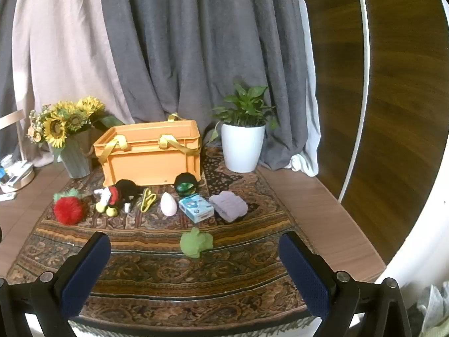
### If the yellow clip and the white potted plant swapped places, on which side of the white potted plant would the yellow clip then be in the image, left or right?
right

### After a 90-degree counterclockwise rotation of the image, is the red plush strawberry at [69, 209] positioned below or above the white potted plant?
below

### If this photo were printed on thin paper and held up to a light, would the green plush at [195, 242] look to the left or right of the sunflower vase when seen from the back?
left

### Which vertical line of a 3x3 composition grid lies closer to the yellow clip: left or right?
left

### If a strip of tape covers one side edge of the picture far enough to hide the red plush strawberry at [69, 209] but not the dark green ball, which edge is it on: left or right?
left

### Picture a shutter sliding up over the image from the bottom. Which gets covered first: the pink egg at [168, 204] or the white potted plant?
the pink egg

